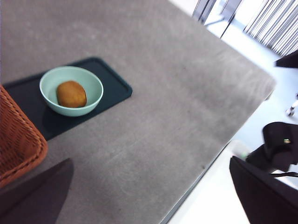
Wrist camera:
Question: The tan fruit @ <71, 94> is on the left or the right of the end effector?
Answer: Left.

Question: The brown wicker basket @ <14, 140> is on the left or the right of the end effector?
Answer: Left.

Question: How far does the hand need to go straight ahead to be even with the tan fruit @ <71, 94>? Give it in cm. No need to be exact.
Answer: ~32 cm.

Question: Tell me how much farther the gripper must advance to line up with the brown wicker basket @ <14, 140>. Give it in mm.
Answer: ~220 mm.

